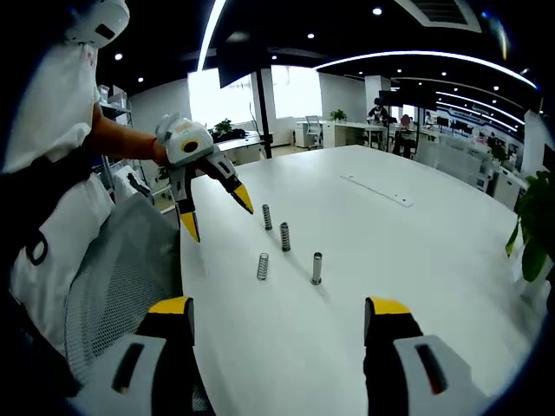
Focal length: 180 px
Operator: does point (142, 287) sit further than 4 inches away from the lens
Yes or no?
Robot: yes
Operator: nearer the camera? point (349, 83) or point (249, 174)
Robot: point (249, 174)
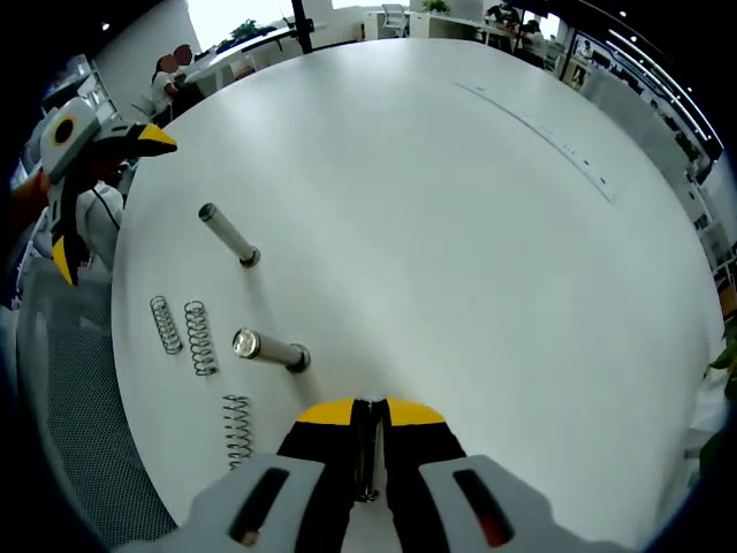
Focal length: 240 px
Operator: does point (425, 275) sit further than 8 inches away from the lens
Yes or no?
Robot: no
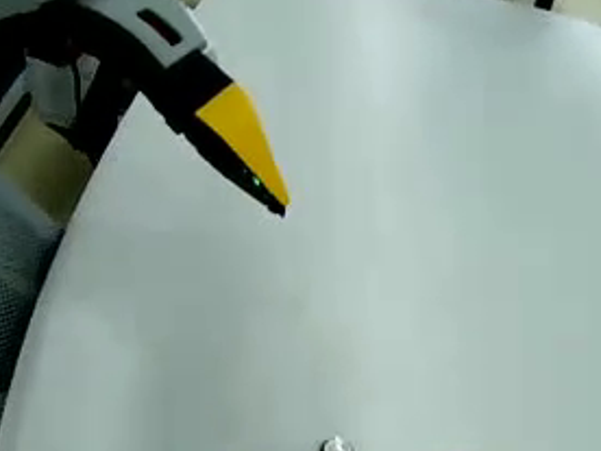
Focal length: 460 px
Operator: does point (162, 190) sit further than 6 inches away from the lens
Yes or no?
Robot: yes
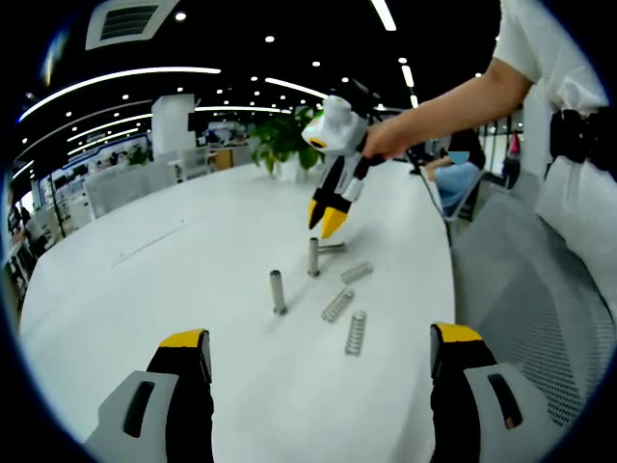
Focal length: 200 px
Operator: does point (359, 151) sit further than 7.3 inches away from the lens
Yes or no?
Robot: yes
